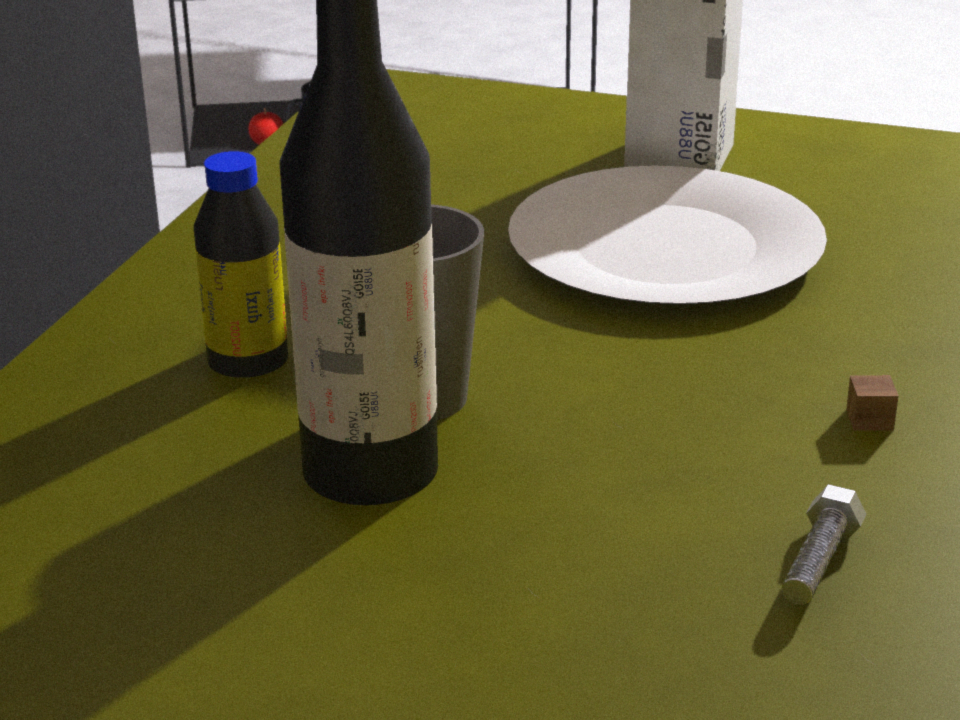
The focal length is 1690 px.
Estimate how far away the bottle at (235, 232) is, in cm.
103.7
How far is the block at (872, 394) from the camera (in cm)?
98.3
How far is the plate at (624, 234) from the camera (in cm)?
116.6
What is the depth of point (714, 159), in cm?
127.1
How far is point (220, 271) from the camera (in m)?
1.000
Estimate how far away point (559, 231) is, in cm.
118.9
